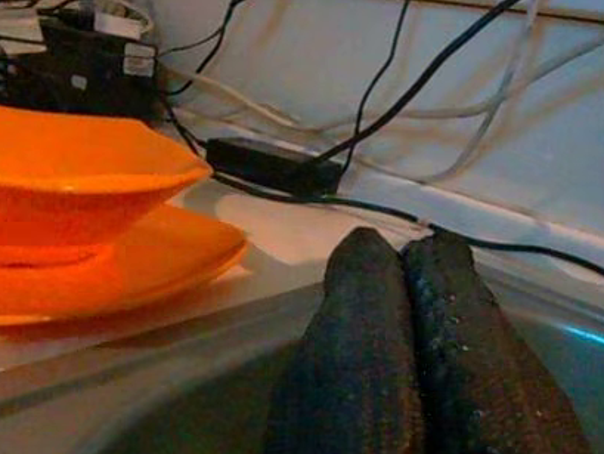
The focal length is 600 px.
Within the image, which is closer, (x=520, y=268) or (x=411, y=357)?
(x=411, y=357)

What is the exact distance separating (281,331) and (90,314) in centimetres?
9.3

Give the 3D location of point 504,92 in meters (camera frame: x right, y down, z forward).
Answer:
(0.163, -0.108, 0.459)

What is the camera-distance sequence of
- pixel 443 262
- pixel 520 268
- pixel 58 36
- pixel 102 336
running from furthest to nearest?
pixel 58 36 > pixel 520 268 > pixel 102 336 > pixel 443 262

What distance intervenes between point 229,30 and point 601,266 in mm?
464

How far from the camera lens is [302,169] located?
0.568 metres

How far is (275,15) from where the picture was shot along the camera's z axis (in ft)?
2.049

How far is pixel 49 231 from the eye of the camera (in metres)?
0.278

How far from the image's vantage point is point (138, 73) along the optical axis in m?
0.703

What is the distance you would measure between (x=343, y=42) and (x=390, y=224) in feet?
0.618

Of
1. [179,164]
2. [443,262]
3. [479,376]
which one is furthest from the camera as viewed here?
[179,164]

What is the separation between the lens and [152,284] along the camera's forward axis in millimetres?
298

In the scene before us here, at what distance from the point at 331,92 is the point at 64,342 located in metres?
0.397

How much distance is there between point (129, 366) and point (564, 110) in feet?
1.216

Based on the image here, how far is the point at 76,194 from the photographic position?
0.253 meters

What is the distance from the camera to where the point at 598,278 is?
0.439 meters

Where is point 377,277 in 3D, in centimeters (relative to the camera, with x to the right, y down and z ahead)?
(1.0, 0.7, 8.1)

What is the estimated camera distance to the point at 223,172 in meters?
0.607

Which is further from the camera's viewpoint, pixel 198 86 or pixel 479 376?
pixel 198 86

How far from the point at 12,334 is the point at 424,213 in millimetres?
362

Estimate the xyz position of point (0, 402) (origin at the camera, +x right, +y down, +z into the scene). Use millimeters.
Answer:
(-102, 60, 213)

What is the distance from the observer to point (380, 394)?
60mm

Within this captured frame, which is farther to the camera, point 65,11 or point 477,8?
point 65,11
